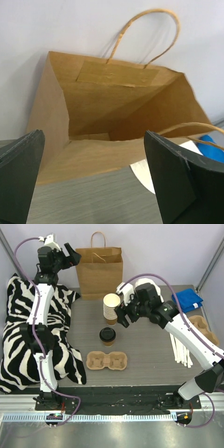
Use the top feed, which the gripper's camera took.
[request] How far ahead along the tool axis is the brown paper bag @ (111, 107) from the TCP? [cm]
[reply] 18.6 cm.
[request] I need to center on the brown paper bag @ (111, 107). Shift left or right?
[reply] Right.
